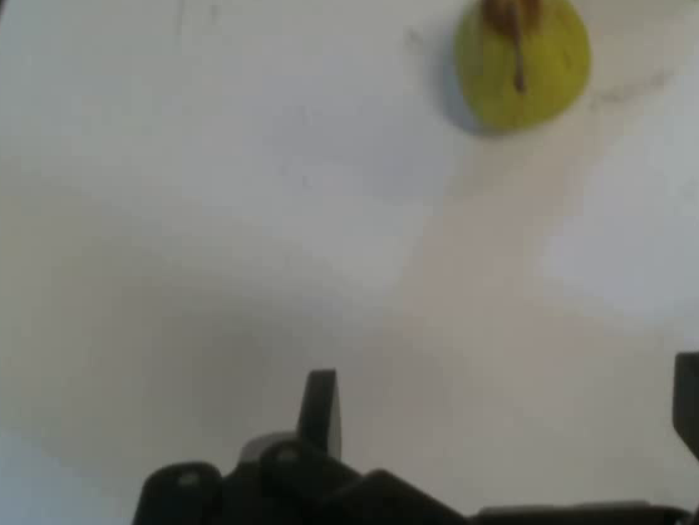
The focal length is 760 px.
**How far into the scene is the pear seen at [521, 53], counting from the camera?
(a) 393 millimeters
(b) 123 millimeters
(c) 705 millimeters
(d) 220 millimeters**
a

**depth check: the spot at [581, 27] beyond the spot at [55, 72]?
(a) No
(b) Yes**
a

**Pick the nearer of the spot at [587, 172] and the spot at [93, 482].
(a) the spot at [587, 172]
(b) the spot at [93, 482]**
a

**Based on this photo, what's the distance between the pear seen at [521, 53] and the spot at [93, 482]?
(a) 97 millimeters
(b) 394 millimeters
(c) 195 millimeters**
b

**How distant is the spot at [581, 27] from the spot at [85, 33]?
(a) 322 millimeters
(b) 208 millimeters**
a

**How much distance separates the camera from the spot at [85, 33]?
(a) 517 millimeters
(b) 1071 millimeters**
a

